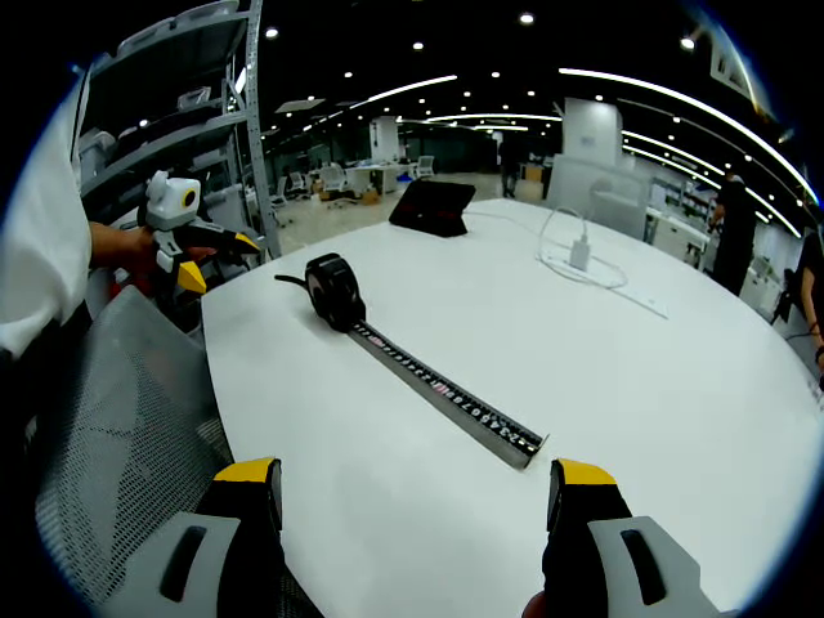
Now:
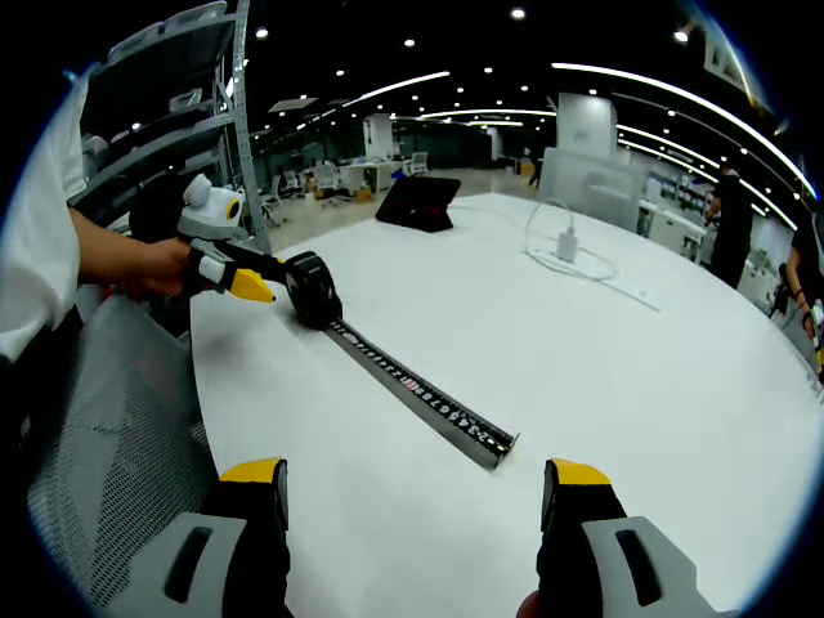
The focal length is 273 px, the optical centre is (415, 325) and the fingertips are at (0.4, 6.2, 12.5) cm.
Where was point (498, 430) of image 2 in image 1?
[528, 432]
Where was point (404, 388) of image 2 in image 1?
[434, 391]
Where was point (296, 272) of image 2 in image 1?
[321, 273]
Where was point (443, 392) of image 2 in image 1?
[473, 395]
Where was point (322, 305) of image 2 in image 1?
[346, 308]
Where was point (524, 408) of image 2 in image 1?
[549, 411]
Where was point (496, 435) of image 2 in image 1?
[526, 436]
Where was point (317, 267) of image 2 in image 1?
[342, 269]
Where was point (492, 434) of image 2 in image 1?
[522, 435]
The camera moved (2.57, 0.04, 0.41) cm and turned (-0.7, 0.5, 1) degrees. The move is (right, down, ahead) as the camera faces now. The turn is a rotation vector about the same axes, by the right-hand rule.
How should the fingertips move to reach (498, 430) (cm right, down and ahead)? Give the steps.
Match in image 1: (528, 432)
Lens distortion: too large to triangulate
Depth ≈ 19.0 cm
Right of the camera ≈ 6.3 cm
Down from the camera ≈ 8.0 cm
Offset = (right, down, depth) - fingertips = (6.3, 8.0, 19.0) - (0.4, 6.2, 12.5) = (5.9, 1.8, 6.5) cm
Would closing now pinch that exact spot? no
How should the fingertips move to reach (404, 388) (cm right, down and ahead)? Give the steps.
Match in image 1: (434, 391)
Lens distortion: small
Corrected for the turn = (434, 391) rotated by (0.7, -0.5, -1) degrees = (433, 387)
Parallax in x = 433 - 404 = 29 px
Pixels from centre = 433 - 415 = 18 px
Depth = (focal length · move right - pixels from centre · move ahead) / parallax = (273 · 2.57 - 18 · 0.41) / 29 = (701.61 - 7.38) / 29 = 694.23 / 29 = 23.9 cm
Right of the camera = (x - centre x) · depth / focal length = (404 - 415) · 23.9 / 273 = -1.0 cm
Down from the camera = (y - centre y) · depth / focal length = (388 - 325) · 23.9 / 273 = 5.5 cm
Offset = (right, down, depth) - fingertips = (-1.0, 5.5, 23.9) - (0.4, 6.2, 12.5) = (-1.4, -0.7, 11.4) cm
Would closing now pinch that exact spot? no
